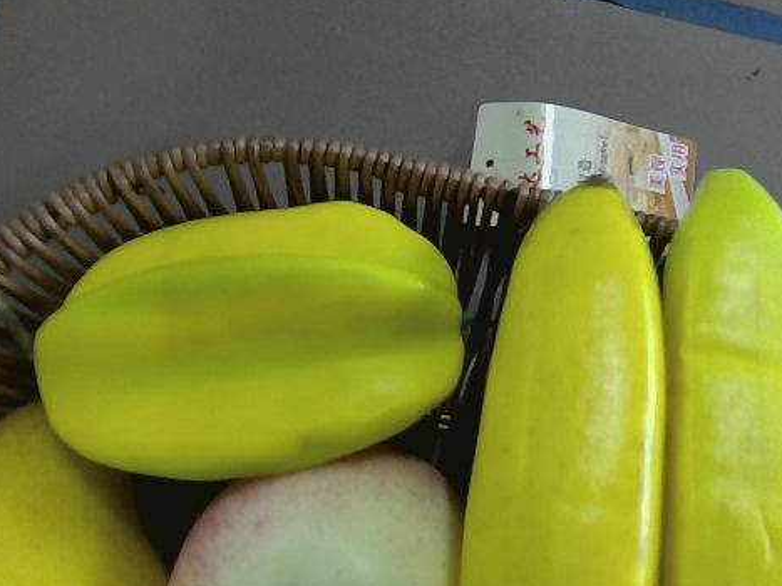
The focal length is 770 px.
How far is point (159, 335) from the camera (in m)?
0.167
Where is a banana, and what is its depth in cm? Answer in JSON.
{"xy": [560, 555], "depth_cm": 14.1}
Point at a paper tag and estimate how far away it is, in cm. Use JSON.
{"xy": [548, 146], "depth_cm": 24.0}
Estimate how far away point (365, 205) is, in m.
0.196
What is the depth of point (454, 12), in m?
0.249
